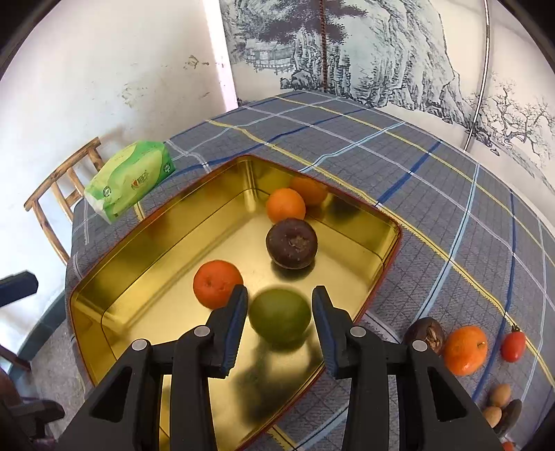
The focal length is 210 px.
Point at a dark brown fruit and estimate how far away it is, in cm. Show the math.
Location: (291, 241)
Edges: (266, 243), (317, 243)
Size in pixels = 317 - 266 = 51 px
Real size: about 4.1 cm
Distance from the camera = focal length * real size / size in pixels = 210 * 4.1 / 51 = 16.9 cm
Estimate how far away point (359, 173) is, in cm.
26.0
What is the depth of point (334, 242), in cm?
19.3
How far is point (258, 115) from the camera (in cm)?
42.5
